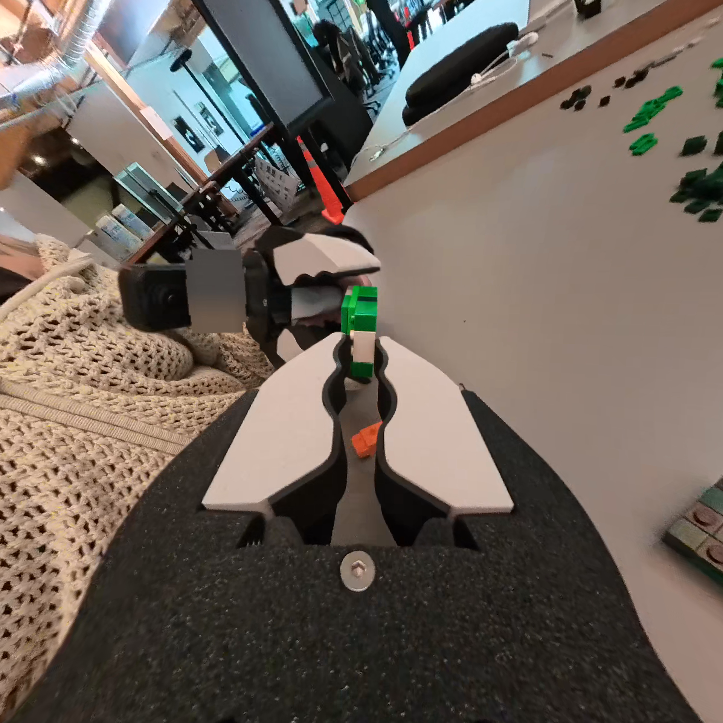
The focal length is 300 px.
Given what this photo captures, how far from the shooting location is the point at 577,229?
0.775 ft

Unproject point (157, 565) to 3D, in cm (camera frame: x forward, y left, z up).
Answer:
(5.3, 3.6, -3.6)

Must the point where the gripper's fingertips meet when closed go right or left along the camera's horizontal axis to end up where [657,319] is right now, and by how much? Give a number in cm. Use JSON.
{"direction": "right", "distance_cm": 16.3}

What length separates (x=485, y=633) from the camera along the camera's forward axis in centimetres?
4.3

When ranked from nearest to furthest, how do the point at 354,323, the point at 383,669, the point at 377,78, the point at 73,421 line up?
the point at 383,669, the point at 354,323, the point at 73,421, the point at 377,78

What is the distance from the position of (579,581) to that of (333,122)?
1.258 m

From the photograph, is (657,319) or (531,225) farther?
(531,225)

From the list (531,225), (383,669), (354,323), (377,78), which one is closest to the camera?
(383,669)

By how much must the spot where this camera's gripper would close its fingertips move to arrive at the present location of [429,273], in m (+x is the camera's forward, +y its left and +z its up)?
(0.163, -0.069, 0.079)

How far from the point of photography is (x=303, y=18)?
4890 mm

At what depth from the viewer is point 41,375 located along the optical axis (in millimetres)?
195

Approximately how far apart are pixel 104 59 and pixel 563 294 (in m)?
7.123

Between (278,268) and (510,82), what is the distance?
0.460 metres

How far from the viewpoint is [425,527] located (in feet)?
0.192

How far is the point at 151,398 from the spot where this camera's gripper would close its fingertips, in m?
0.190

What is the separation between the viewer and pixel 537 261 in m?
0.239

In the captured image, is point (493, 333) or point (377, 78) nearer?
point (493, 333)

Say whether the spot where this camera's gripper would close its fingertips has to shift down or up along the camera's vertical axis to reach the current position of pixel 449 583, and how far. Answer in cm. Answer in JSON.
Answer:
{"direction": "down", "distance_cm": 4.5}

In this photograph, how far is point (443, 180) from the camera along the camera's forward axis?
0.417 metres

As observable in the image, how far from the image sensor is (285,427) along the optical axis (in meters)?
0.081

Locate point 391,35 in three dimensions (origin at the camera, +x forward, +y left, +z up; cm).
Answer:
(229.0, -22.9, 245.8)

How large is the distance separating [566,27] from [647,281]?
50.4cm

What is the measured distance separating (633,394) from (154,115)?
6.812m

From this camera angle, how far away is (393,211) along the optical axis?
444mm

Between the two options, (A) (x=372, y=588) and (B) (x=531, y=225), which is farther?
(B) (x=531, y=225)

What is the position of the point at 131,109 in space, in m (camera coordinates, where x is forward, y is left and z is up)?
(4.648, 3.523, 3.869)

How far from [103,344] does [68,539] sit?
131 mm
